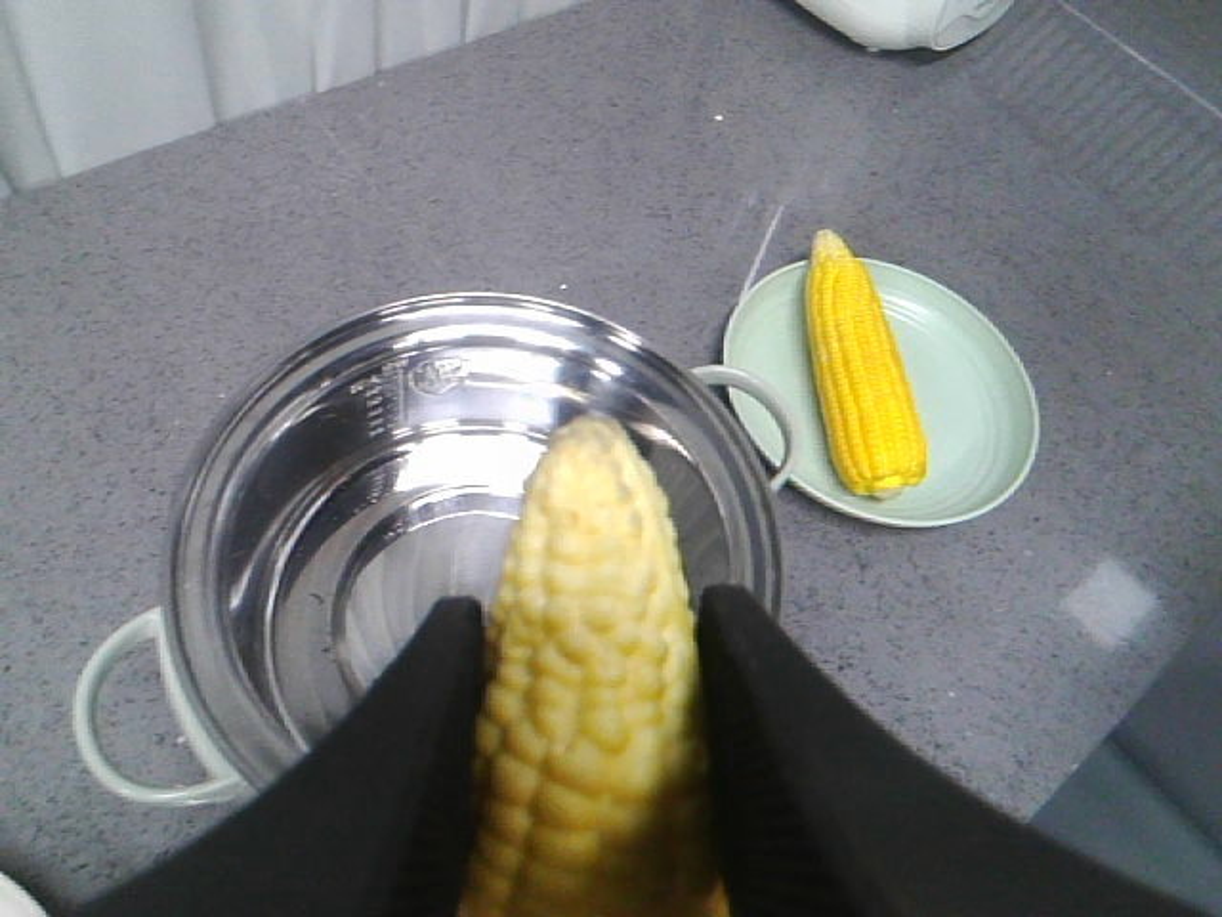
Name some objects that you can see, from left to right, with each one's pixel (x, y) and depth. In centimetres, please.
1. white curtain: [84, 85], 56.9 cm
2. stainless steel pot: [379, 472], 45.5 cm
3. light green plate: [976, 402], 60.8 cm

